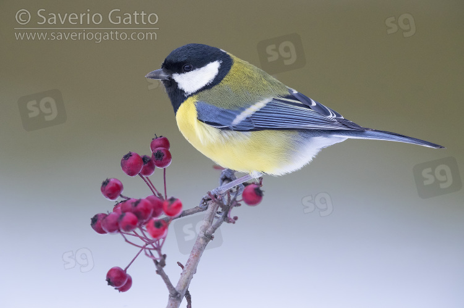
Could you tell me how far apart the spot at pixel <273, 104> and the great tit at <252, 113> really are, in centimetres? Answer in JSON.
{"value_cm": 1.4}

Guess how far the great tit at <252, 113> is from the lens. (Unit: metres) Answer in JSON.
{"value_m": 0.332}

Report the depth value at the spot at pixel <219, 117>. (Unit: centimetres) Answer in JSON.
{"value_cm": 32.8}

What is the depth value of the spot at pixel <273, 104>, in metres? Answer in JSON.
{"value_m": 0.339}

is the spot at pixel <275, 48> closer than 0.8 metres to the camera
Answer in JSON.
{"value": true}

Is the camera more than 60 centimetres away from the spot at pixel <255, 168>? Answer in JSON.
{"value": false}

